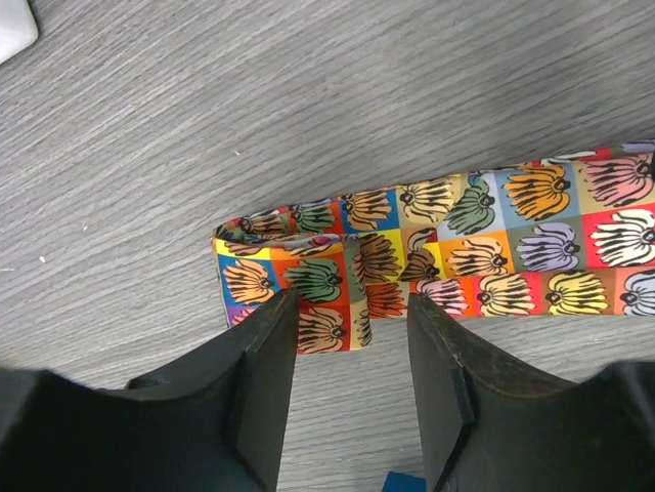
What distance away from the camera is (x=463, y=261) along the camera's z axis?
0.146m

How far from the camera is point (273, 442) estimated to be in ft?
0.354

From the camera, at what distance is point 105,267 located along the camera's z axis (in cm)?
22.0

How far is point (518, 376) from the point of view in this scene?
73 mm

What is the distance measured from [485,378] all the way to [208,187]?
14.7 centimetres

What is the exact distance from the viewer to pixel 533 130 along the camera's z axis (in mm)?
140

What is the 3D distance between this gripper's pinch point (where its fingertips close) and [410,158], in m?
0.055

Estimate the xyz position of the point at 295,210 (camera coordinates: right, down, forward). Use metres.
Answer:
(-0.012, -0.014, 0.172)

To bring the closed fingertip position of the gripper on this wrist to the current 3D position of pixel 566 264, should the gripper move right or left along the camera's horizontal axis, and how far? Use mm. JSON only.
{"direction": "right", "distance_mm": 69}

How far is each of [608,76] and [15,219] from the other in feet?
0.886

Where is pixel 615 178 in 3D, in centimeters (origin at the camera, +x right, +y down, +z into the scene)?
(8.5, -2.0, 12.5)

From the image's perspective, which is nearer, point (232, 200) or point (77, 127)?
point (232, 200)

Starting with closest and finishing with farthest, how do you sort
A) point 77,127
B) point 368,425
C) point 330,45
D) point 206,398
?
point 206,398
point 330,45
point 368,425
point 77,127

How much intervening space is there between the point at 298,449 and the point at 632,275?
0.504 ft

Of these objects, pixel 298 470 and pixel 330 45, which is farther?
pixel 298 470

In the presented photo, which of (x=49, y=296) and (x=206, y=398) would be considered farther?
(x=49, y=296)

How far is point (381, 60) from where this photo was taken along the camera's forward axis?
15.3 centimetres

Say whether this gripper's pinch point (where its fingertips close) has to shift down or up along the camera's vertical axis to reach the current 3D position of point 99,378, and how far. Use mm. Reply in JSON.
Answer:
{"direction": "down", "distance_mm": 51}

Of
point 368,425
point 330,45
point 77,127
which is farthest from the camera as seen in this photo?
point 77,127

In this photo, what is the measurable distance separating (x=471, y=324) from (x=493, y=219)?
0.141 ft

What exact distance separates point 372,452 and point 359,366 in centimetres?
4.0

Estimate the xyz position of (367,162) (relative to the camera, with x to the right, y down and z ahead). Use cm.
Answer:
(1.5, -3.1, 16.2)

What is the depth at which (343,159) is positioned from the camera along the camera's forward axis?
0.166m

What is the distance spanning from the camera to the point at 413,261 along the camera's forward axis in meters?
0.153

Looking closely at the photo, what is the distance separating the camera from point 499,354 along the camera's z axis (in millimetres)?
89

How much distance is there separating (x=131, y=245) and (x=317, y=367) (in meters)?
0.104

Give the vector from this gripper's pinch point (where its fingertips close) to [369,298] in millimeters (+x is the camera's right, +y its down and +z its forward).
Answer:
(9, 1, 19)
